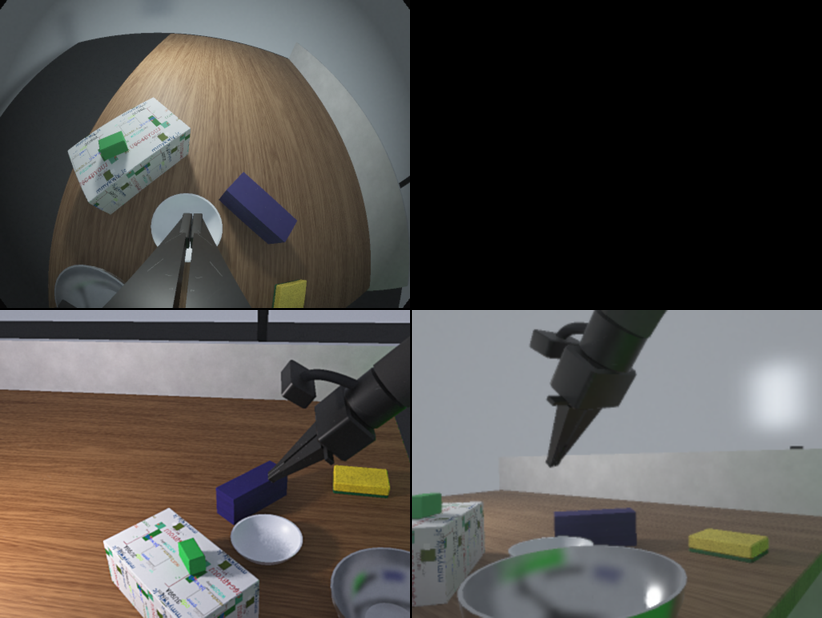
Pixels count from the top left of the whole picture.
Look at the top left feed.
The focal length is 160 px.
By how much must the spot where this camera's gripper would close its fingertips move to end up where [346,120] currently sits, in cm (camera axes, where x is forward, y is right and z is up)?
(32.8, 61.2, 19.9)

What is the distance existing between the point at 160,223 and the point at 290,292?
278mm

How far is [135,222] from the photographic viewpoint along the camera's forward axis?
24.4 centimetres

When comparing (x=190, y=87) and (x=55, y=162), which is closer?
(x=190, y=87)

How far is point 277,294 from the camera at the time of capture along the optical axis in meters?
0.18

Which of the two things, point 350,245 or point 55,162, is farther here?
point 55,162

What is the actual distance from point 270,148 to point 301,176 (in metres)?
0.11

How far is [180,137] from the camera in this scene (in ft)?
0.86

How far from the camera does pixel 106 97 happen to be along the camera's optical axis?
158.4 centimetres

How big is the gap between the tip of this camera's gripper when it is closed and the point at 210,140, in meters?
0.26

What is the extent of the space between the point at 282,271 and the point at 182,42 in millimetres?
1049

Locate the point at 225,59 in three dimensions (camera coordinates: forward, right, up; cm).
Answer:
(66.0, 10.4, 46.3)

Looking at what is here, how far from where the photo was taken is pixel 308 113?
520 millimetres

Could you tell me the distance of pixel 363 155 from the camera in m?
0.37

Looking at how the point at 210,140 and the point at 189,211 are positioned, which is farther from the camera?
the point at 210,140

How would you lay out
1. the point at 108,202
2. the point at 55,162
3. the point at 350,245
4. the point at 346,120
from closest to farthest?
the point at 108,202 → the point at 350,245 → the point at 346,120 → the point at 55,162

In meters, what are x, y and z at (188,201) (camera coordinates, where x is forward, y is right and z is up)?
(0.266, -0.029, -0.084)

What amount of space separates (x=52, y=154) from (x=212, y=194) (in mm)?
1782

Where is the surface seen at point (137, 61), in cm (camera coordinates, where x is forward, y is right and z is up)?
(215.5, -115.1, 157.3)

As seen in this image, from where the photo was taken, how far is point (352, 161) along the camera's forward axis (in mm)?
421

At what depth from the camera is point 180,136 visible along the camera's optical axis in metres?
0.26

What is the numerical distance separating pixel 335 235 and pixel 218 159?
380 mm

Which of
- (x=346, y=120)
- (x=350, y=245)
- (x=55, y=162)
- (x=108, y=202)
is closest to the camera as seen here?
(x=108, y=202)

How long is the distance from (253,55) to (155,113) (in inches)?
31.42

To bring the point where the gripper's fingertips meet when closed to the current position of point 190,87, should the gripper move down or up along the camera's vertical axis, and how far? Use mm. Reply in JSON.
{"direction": "up", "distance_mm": 273}

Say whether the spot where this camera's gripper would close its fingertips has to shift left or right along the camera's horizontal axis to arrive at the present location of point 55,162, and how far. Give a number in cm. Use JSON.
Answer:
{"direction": "left", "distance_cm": 146.7}

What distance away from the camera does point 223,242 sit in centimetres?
24.8
